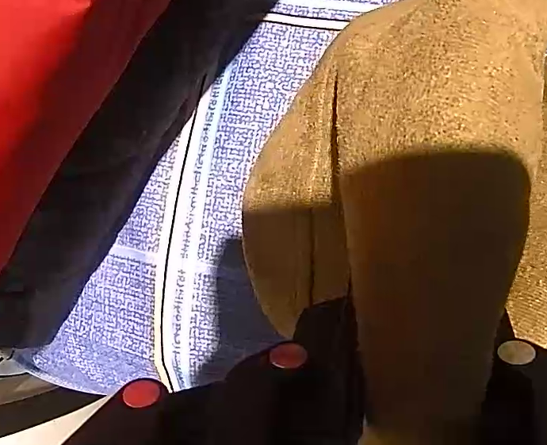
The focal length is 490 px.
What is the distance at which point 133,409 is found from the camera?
0.248 ft

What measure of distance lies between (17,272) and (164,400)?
269mm

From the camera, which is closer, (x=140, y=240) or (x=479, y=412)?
(x=479, y=412)

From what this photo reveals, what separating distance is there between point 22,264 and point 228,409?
278 millimetres

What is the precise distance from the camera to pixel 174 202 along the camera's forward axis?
12.33 inches

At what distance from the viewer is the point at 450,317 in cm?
7.9

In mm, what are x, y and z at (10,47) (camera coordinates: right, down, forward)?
(-87, -49, 132)

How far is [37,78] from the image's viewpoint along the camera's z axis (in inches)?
5.68

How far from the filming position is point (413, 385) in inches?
3.20

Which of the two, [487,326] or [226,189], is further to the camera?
[226,189]

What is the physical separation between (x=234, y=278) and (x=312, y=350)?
0.723ft

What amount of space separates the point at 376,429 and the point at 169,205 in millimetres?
248

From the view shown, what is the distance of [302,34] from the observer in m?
0.295

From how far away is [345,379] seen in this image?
0.268ft

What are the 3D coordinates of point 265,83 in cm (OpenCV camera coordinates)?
(-0.6, -8.7, 30.0)

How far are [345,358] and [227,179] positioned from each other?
0.232 meters

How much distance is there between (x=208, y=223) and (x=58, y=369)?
0.625ft

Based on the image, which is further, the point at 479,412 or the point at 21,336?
the point at 21,336

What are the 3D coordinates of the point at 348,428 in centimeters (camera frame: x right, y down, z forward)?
(1.1, 3.5, 7.6)

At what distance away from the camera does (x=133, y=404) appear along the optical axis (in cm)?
7.7

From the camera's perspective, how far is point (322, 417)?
0.077 metres
